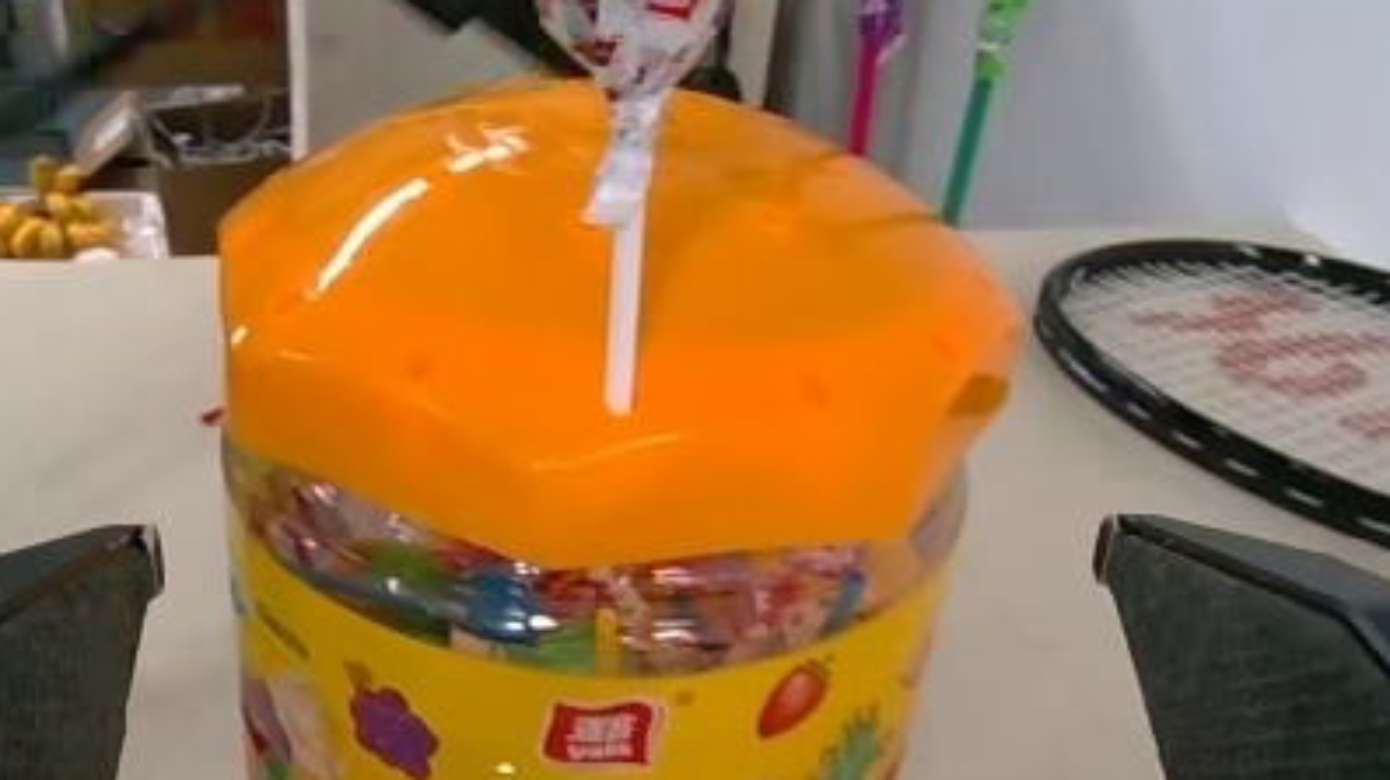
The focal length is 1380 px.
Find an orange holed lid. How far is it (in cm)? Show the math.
Pixel: (411, 274)
Edges: (225, 323), (1017, 323)
Apparent size = 1017 - 225 = 792 px
Actual size: about 13.6 cm
Distance = focal length * actual size / apparent size = 1380 * 13.6 / 792 = 23.7 cm
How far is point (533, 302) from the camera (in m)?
0.208
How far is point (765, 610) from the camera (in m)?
0.219
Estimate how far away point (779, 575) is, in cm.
21.7
